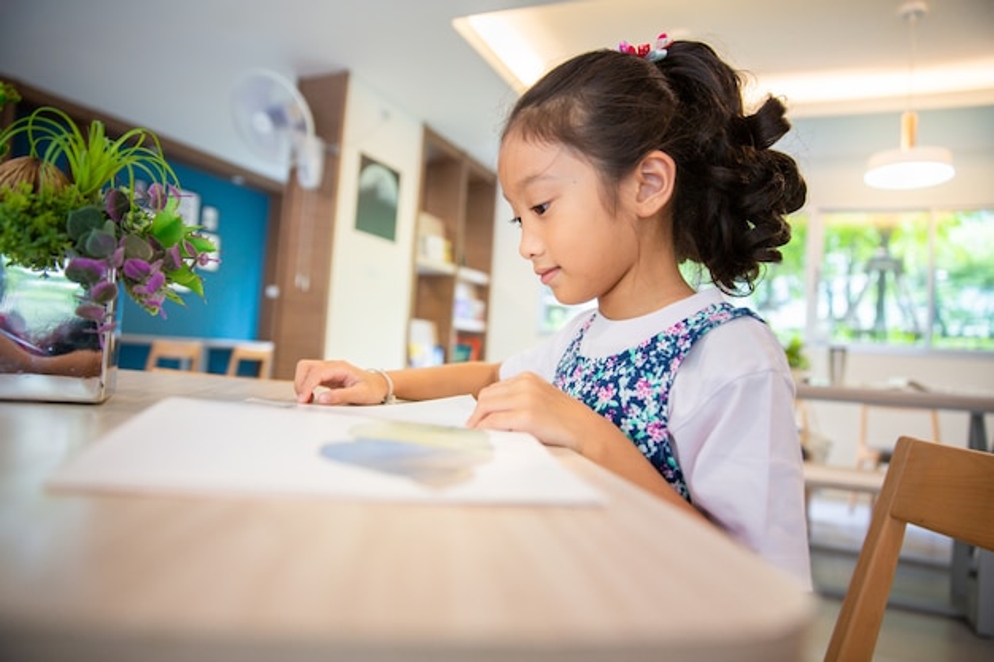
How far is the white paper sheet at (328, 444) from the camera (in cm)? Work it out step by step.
Opposite edges: (52, 479), (600, 493)
Physical size ≈ 25.4 cm
Size in the image = sqrt((600 - 52)^2 + (493 - 479)^2) = 548 px
Focal length ≈ 690 px
Depth = focal length * physical size / size in the image = 690 * 25.4 / 548 = 32.0 cm
